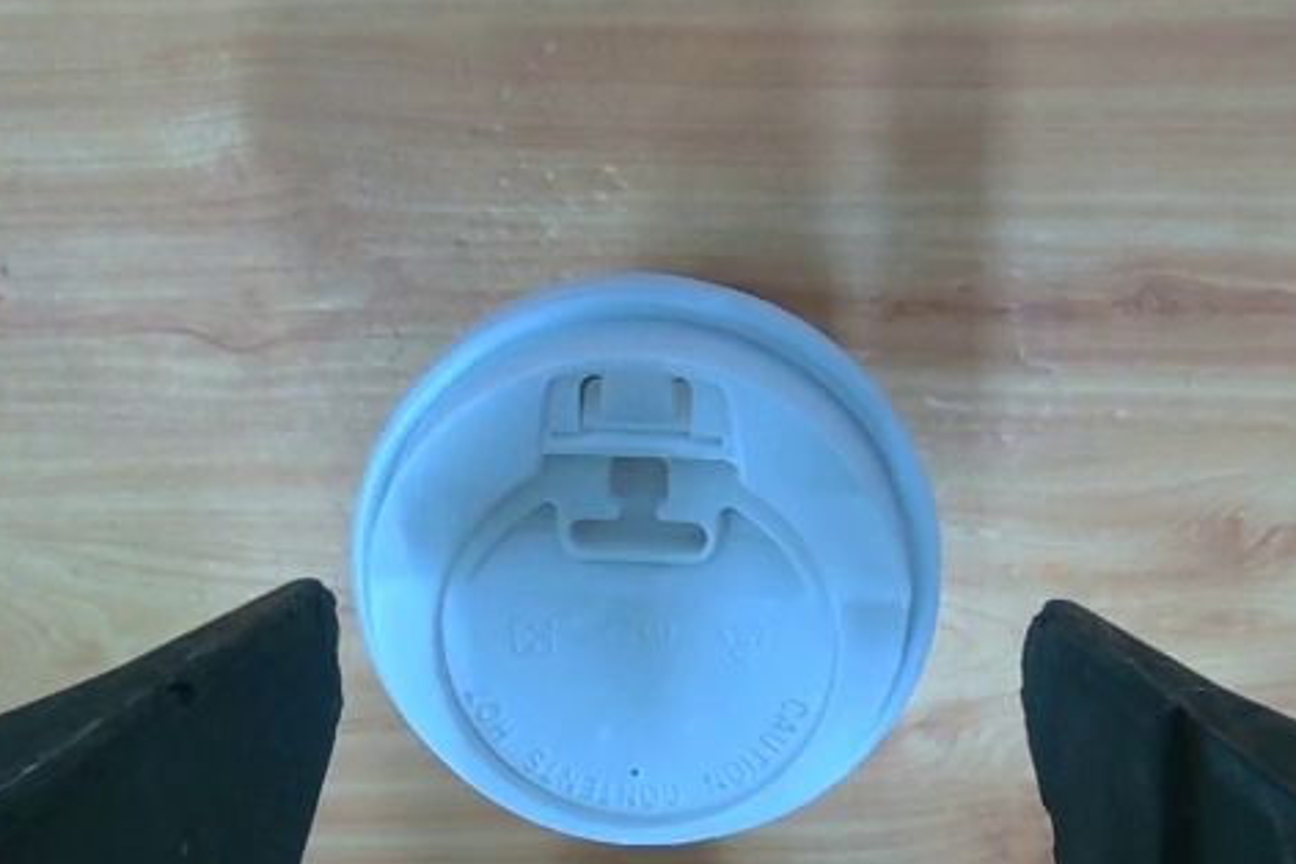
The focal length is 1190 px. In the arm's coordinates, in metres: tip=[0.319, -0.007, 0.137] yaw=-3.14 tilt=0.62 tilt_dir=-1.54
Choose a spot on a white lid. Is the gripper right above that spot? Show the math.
White lid: pixel (653, 524)
Going straight down, the gripper lands at: (688, 557)
Error right in the picture ~ -0.005 m
Error up in the picture ~ 0.005 m
Picture right, in the arm's axes = (cos(yaw), sin(yaw)) = (cos(-3.14), sin(-3.14)) = (-1.000, -0.002)
Picture up, in the arm's axes = (-sin(yaw), cos(yaw)) = (0.002, -1.000)
Move = error right * picture right + error up * picture up = -0.005 * (-1.000, -0.002) + 0.005 * (0.002, -1.000) = (0.005, -0.005) m
New position = tip + move = (0.319, -0.007) + (0.005, -0.005) = (0.324, -0.012) m
Distance to move = sqrt(0.005**2 + (-0.005)**2) = 0.007 m
Lined up (within 0.02 m)? 0.007 < 0.02, so yes
